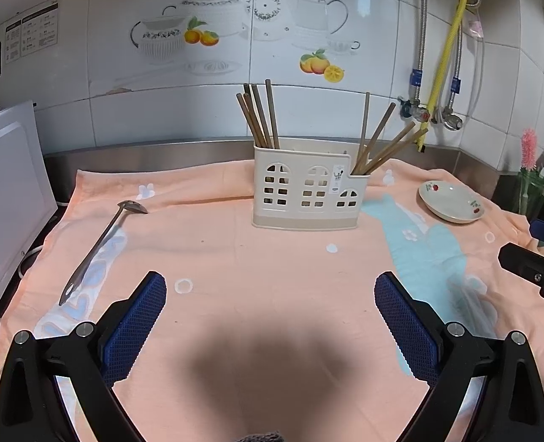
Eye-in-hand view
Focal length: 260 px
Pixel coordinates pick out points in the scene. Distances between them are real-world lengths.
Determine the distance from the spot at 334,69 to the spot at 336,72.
0.4 inches
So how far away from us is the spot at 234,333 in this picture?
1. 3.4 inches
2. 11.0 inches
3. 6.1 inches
2.
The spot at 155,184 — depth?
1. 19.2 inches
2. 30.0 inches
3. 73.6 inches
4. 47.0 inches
1.
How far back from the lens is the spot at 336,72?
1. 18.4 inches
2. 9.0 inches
1.
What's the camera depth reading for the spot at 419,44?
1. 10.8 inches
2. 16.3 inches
2.
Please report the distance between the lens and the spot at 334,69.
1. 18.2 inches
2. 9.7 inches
1.
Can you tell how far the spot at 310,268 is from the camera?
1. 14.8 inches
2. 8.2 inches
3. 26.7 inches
1.
